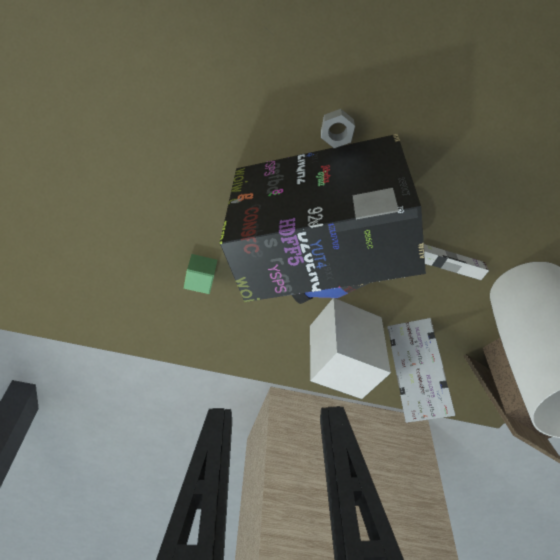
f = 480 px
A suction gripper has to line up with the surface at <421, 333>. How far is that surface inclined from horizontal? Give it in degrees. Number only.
76

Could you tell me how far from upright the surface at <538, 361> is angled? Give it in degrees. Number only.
0

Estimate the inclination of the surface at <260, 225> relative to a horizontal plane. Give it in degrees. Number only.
90

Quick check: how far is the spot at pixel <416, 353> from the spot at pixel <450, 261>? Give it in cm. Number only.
12

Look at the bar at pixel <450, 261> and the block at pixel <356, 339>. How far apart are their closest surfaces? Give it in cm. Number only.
10

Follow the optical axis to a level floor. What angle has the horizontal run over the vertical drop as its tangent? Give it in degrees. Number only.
42

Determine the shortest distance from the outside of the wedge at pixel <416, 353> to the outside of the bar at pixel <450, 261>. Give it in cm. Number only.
8

